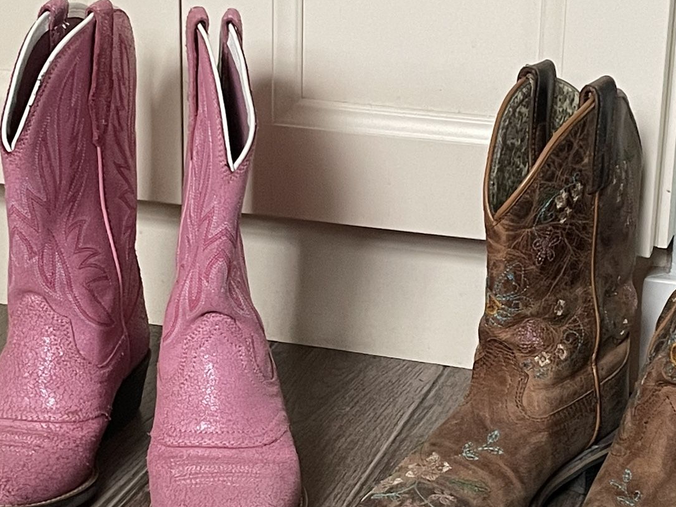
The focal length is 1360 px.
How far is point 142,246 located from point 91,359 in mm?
351

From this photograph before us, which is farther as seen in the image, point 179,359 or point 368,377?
point 368,377

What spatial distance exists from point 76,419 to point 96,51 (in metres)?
0.32

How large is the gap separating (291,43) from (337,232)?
0.22 m

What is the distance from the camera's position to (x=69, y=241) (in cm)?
121

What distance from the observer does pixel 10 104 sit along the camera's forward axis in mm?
1133

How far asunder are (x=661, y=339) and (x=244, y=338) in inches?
13.9

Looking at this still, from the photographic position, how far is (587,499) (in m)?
1.11

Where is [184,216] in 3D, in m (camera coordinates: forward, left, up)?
(1.17, 0.13, 0.03)

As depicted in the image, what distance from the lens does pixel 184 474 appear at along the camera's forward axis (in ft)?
3.65

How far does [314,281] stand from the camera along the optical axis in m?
1.51

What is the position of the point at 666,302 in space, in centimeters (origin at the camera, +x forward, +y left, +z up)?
(132, -32, -5)

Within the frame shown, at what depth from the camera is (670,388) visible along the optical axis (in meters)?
1.12

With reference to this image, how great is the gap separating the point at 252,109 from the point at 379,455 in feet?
1.22

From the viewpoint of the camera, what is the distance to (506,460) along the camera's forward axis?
1143 millimetres

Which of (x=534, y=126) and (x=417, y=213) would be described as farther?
(x=417, y=213)

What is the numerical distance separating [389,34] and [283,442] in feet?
1.43

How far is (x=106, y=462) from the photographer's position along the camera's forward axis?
1.28 m

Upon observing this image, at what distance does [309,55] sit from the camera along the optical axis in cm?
138

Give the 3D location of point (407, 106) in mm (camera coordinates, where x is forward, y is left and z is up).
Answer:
(1373, -70, 148)

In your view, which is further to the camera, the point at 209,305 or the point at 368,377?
the point at 368,377
